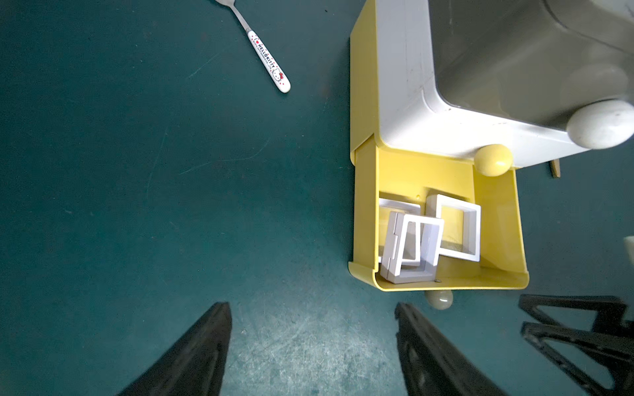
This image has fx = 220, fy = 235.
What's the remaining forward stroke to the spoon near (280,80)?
It's 23.7 cm.
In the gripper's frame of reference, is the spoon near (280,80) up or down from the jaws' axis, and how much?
Move 8.1 cm up.
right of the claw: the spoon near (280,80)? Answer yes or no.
no
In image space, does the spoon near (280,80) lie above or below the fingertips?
The spoon near (280,80) appears above the fingertips in the shot.
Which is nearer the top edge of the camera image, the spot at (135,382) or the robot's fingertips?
The robot's fingertips are nearer the top of the camera image than the spot at (135,382).
